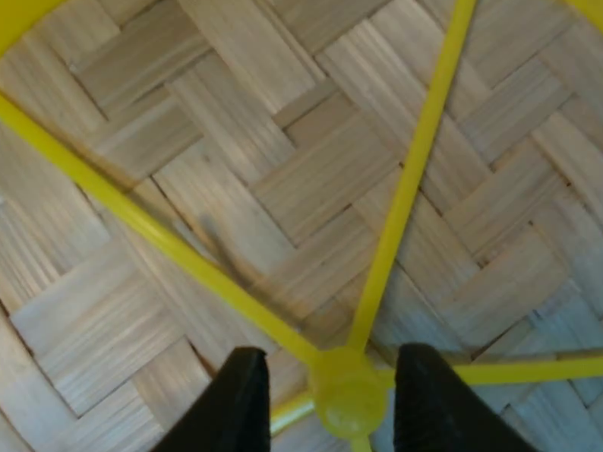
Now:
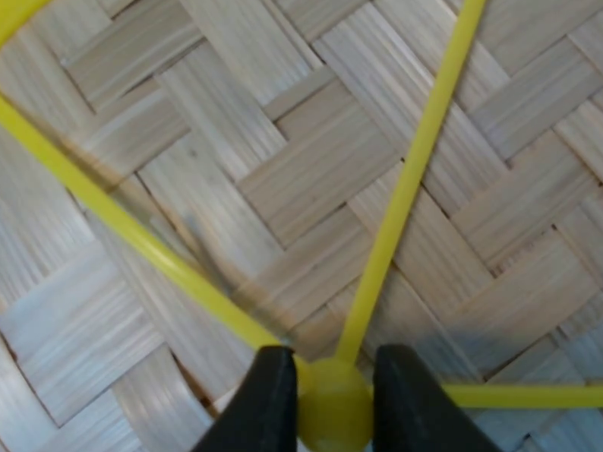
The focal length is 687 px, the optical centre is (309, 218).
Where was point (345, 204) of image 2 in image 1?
moved
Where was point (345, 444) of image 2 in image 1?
moved
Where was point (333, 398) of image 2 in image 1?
moved
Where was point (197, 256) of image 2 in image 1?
moved
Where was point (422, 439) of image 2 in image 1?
on the gripper
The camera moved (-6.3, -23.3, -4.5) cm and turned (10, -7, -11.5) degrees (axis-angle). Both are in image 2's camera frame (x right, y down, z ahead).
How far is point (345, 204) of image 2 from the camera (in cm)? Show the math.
Same point in image 1: it moved, so can't triangulate
Estimated depth: about 13.2 cm
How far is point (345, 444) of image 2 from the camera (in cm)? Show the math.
Same point in image 1: it moved, so can't triangulate
Estimated depth: about 10.8 cm
